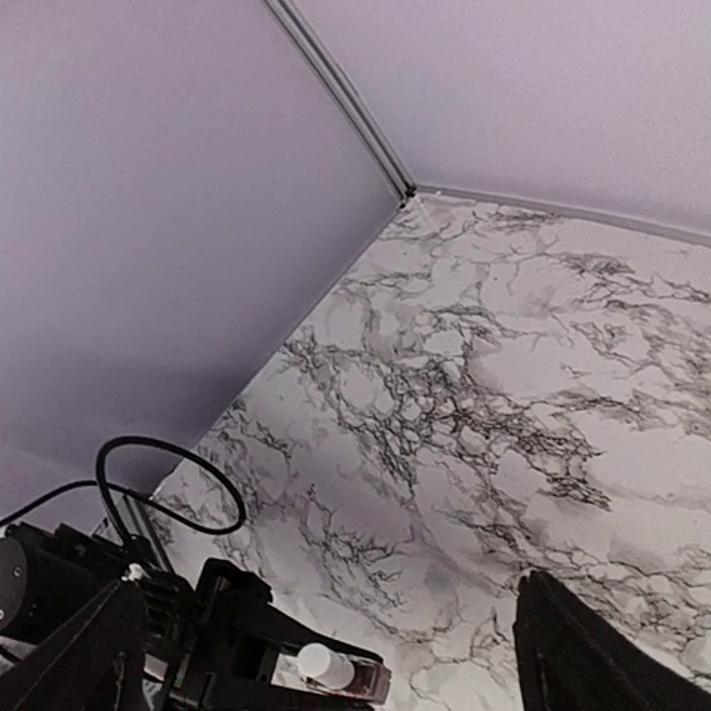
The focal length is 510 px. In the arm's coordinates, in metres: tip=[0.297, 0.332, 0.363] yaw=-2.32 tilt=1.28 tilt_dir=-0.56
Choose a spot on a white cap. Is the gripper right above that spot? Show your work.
White cap: pixel (323, 665)
Spot straight below the gripper: (571, 685)
Gap right in the picture ~ -0.066 m
Gap up in the picture ~ 0.008 m
Picture right, in the arm's axes = (cos(yaw), sin(yaw)) = (cos(-2.32), sin(-2.32)) = (-0.681, -0.732)
Picture up, in the arm's axes = (-sin(yaw), cos(yaw)) = (0.732, -0.681)
Move = gap right * picture right + gap up * picture up = -0.066 * (-0.681, -0.732) + 0.008 * (0.732, -0.681) = (0.051, 0.043) m
New position = tip + move = (0.297, 0.332) + (0.051, 0.043) = (0.348, 0.375) m
Distance to move = sqrt(0.051**2 + 0.043**2) = 0.067 m
Lined up (within 0.02 m)? 0.067 >= 0.02, so no
